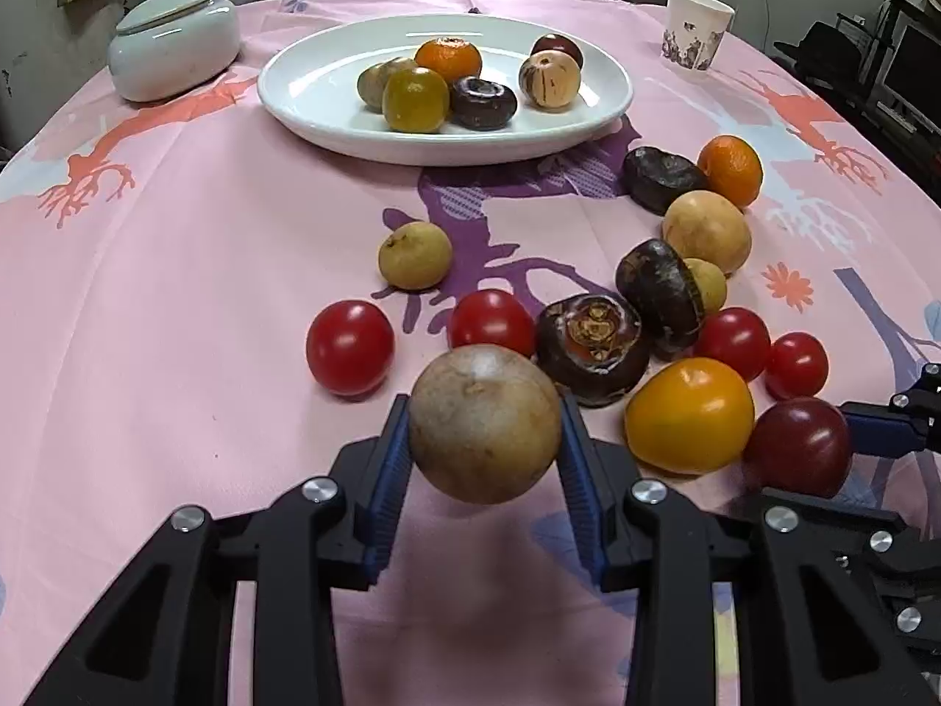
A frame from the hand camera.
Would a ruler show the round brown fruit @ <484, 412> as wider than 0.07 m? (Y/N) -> N
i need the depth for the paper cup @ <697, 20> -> 34.1 cm
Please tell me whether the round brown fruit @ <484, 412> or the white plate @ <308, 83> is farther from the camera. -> the white plate
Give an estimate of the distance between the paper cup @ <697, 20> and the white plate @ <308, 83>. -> 35.2 cm
